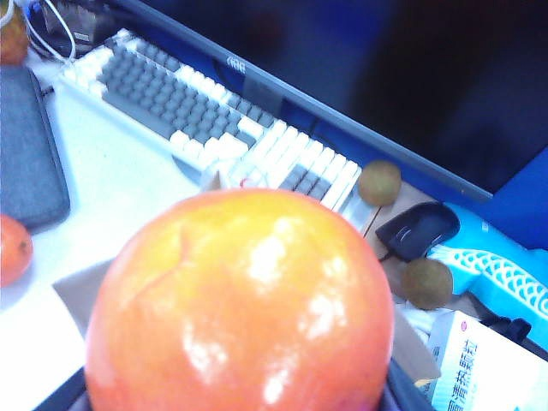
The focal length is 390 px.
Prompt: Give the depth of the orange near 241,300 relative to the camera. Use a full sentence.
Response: In this image, the depth of the orange near 241,300 is roughly 0.079 m.

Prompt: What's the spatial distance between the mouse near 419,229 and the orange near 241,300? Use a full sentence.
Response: The distance from the mouse near 419,229 to the orange near 241,300 is 0.460 m.

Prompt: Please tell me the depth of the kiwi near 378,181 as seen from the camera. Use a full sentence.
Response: From where the picture was taken, the kiwi near 378,181 is about 0.544 m away.

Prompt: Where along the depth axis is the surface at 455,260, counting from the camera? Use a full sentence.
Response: The distance between the lens and the surface at 455,260 is 0.490 m.

